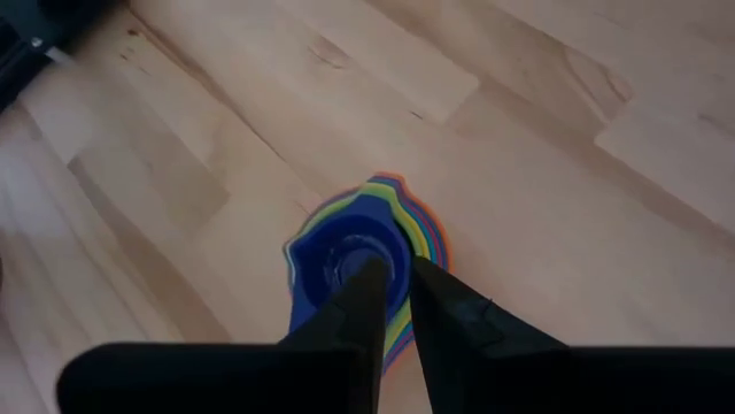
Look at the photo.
Question: Sighting down the gripper, is the bright blue cup at (x=349, y=248) within 5 cm of that line?
Answer: Yes.

Question: how far do the fingers have to go forward to get to the bright blue cup at (x=349, y=248)
Answer: About 6.4 cm.

